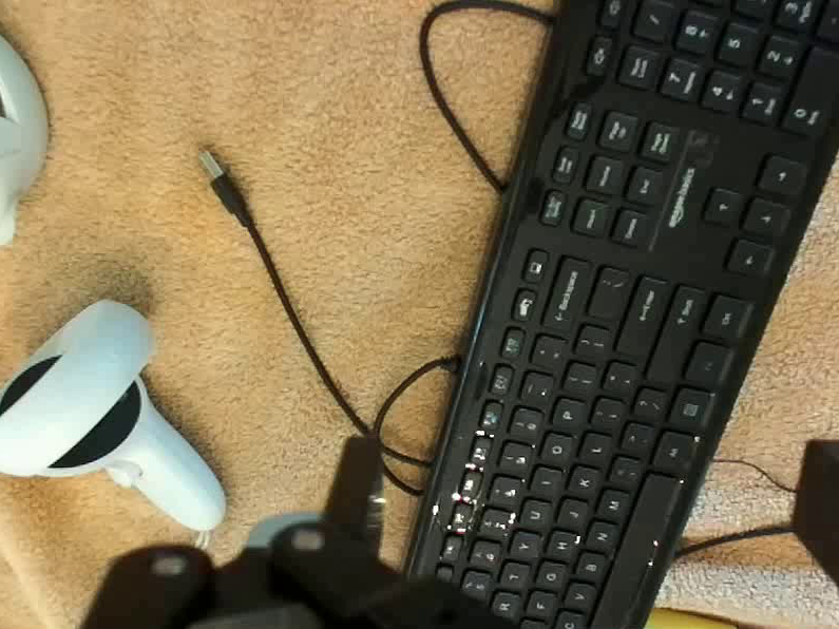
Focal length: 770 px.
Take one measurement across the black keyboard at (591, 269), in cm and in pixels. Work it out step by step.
True span: about 13.5 cm
Endpoints: (498, 232), (760, 338)
Span in the image = sqrt((760 - 498)^2 + (338 - 232)^2) = 283 px
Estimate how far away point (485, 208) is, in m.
0.36
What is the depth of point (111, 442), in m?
0.37
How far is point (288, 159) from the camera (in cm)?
35.9
